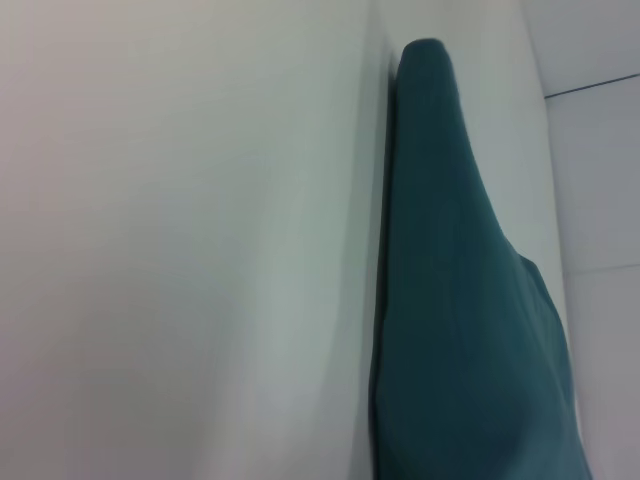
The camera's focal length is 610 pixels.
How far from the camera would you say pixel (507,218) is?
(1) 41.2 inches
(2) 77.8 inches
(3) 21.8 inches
(3)
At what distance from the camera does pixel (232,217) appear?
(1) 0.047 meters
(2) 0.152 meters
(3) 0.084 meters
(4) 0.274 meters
(2)
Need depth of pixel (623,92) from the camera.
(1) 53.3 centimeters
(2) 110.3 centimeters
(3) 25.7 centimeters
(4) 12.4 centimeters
(2)
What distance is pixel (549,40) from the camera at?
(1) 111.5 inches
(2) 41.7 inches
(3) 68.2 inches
(2)
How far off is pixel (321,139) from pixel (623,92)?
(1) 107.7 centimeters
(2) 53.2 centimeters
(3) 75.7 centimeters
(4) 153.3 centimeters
(1)
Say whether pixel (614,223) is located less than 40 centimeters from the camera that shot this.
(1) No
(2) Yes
(1)
